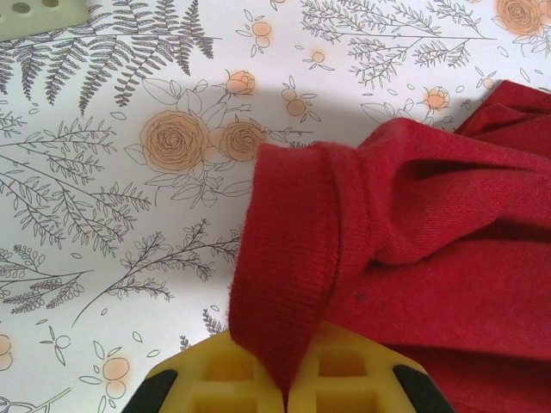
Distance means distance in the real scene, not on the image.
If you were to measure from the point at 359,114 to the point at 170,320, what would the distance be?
17.4 cm

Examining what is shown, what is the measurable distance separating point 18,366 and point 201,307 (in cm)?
9.2

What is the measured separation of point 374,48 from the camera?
0.239m

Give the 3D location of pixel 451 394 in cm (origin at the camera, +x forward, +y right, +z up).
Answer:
(16.3, 8.5, -9.2)

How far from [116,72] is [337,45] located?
148mm

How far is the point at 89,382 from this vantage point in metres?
0.170

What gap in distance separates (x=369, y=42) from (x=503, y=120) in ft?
0.342

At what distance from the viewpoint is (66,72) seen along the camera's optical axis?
0.655 ft

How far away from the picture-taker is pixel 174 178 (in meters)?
0.198

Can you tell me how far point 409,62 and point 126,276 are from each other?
23.6cm

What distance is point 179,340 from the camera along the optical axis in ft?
0.592

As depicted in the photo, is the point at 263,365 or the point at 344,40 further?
the point at 344,40

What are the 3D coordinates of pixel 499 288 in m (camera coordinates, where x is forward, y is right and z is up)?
(0.147, 0.098, -0.036)

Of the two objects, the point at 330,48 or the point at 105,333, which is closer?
the point at 105,333

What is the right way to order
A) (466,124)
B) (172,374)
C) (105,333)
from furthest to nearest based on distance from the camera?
(466,124) > (105,333) > (172,374)

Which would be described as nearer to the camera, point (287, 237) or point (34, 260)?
point (287, 237)

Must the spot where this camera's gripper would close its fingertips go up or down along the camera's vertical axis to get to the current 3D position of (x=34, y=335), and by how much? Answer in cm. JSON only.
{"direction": "down", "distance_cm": 3.1}

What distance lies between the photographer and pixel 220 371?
73 millimetres

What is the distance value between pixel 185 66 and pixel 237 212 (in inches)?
3.93

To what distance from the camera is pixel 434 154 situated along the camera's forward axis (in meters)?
0.127

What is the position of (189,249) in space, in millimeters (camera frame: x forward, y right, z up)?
(191, -51, -24)

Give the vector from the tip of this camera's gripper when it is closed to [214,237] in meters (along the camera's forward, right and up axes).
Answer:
(0.101, -0.039, 0.017)

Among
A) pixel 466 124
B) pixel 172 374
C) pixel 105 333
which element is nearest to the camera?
pixel 172 374

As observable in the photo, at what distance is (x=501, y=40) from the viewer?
26.0cm

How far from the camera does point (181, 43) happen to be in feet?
0.708

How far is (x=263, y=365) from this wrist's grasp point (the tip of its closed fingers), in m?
0.029

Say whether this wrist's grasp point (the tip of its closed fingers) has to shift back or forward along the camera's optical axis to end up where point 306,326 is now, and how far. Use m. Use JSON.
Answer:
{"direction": "back", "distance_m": 0.031}
